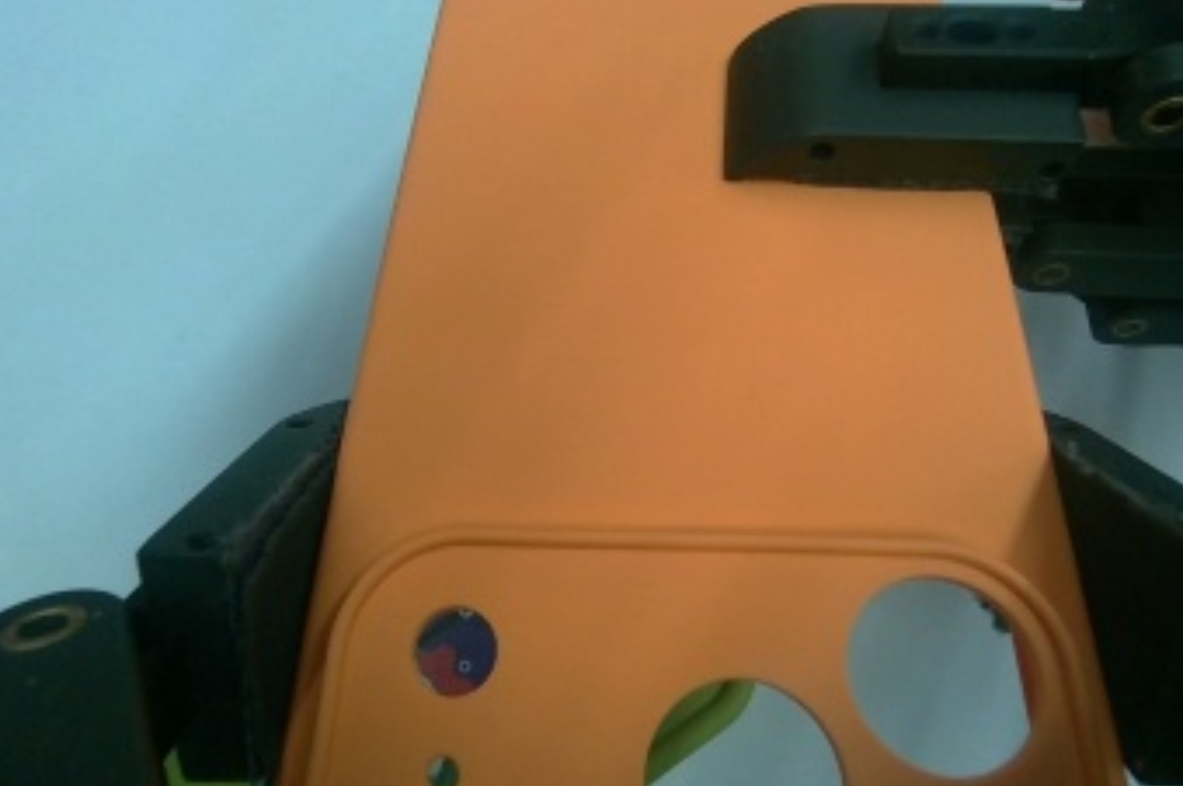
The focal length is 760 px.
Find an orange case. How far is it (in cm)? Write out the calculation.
Location: (697, 422)
Edges: (356, 393), (1035, 393)
Apparent size = 1035 − 356 = 679 px
Real size ≈ 7.4 cm
Distance from the camera = focal length × real size / apparent size = 760 × 7.4 / 679 = 8.3 cm
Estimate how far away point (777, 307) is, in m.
0.085
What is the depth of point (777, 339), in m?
0.084
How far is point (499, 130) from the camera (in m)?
0.097
